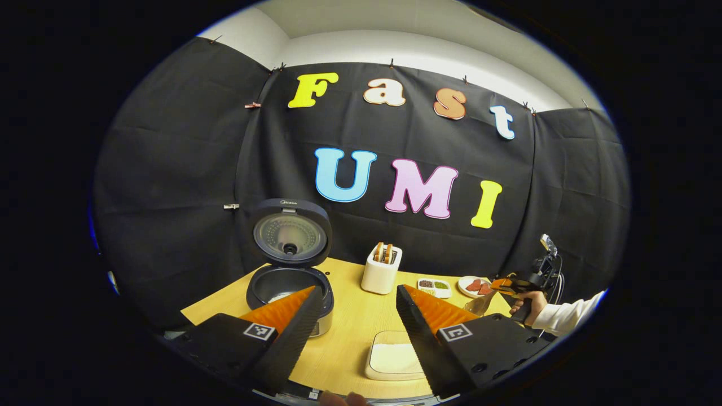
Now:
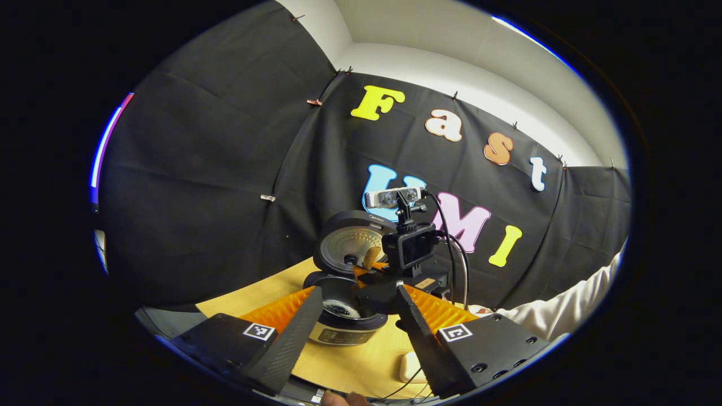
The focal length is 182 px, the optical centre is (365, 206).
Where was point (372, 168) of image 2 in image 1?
[318, 152]
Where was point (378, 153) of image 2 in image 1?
[322, 136]
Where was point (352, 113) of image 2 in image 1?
[289, 105]
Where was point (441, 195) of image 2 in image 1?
[396, 162]
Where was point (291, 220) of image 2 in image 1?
hidden
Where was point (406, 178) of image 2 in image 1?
[354, 154]
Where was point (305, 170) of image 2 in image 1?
[258, 171]
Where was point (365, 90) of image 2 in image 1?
[299, 80]
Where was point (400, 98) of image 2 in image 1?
[334, 78]
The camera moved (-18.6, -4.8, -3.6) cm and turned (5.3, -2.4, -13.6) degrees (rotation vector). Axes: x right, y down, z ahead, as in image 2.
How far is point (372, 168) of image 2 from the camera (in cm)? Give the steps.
Same point in image 1: (318, 152)
Lens distortion: too large to triangulate
Estimated depth ≈ 103.1 cm
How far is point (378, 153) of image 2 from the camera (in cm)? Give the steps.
Same point in image 1: (322, 136)
Lens distortion: too large to triangulate
Estimated depth ≈ 102.9 cm
